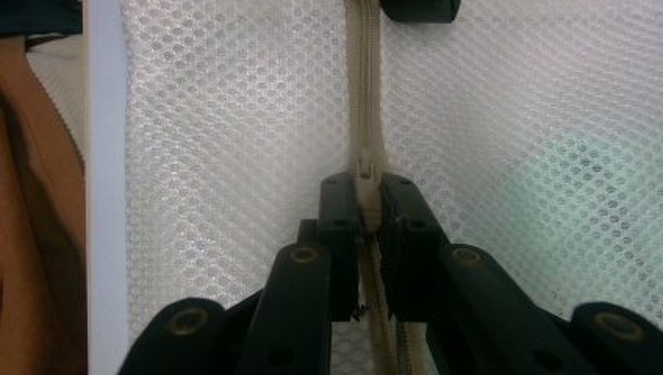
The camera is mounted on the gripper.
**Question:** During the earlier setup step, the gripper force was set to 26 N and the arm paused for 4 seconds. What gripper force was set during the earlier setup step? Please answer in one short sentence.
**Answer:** The gripper force was set to 26 N.

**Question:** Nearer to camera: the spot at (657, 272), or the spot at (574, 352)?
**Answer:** The spot at (574, 352)

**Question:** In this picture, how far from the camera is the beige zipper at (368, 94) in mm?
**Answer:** 108 millimeters

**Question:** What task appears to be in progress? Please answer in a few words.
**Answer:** Moving a zipper slider.

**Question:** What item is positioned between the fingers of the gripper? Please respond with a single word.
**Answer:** Zipper

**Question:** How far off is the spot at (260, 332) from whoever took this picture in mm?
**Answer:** 51 millimeters

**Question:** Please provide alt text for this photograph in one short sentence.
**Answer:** A black gripper holds the slider of a beige zipper on white mesh fabric.

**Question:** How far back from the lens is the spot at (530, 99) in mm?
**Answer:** 130 millimeters

